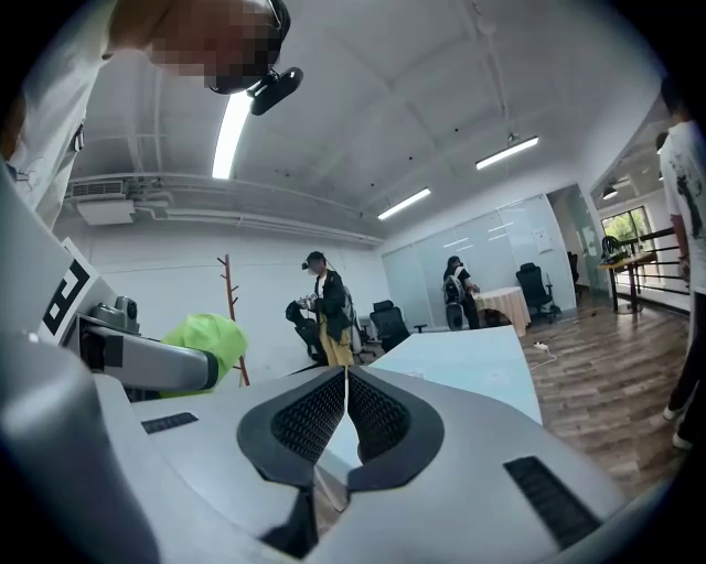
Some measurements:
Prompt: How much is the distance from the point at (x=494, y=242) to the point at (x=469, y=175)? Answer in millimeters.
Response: approximately 1563 millimeters

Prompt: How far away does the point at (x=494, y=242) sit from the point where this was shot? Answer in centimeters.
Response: approximately 263.7 centimeters

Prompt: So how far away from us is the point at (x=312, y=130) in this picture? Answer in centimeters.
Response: approximately 182.8 centimeters

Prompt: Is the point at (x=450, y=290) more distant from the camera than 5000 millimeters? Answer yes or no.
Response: no

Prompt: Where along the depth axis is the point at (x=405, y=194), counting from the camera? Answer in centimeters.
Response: approximately 357.7 centimeters

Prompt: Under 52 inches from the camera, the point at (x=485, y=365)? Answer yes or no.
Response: yes

